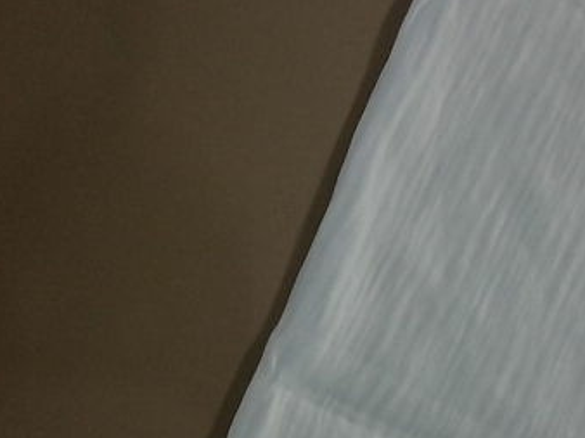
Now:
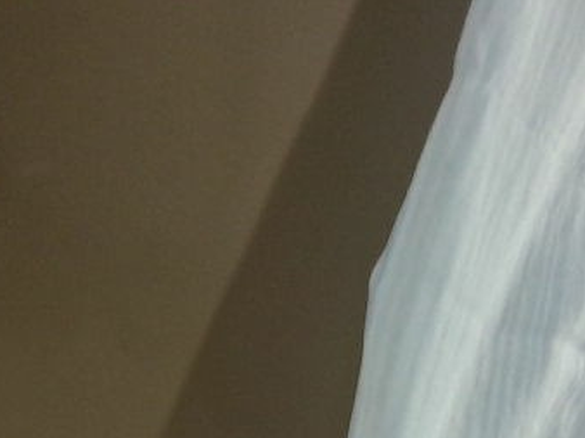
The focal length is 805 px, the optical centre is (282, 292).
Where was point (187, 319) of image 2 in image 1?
out of view
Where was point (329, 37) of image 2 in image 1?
[221, 354]
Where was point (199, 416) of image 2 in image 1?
out of view
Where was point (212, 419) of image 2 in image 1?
out of view
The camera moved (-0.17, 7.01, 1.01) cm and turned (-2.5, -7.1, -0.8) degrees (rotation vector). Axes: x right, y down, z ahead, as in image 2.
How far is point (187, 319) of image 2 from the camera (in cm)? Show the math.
Match in image 1: out of view, so can't triangulate
Depth by eye ≈ 19.5 cm
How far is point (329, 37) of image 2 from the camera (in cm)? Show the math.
Match in image 1: (221, 354)
Lens distortion: small
Corrected for the turn = (221, 354) rotated by (2.5, 7.1, 0.8) degrees = (320, 318)
Parallax in y = 318 − 37 = 281 px
Pixels from centre = 318 − 292 = 26 px
Depth = (focal length × move down − pixels from centre × move ahead) / parallax = (805 × 7.01 − 26 × 1.01) / 281 = (5643.05 − 26.26) / 281 = 5616.79 / 281 = 20.0 cm
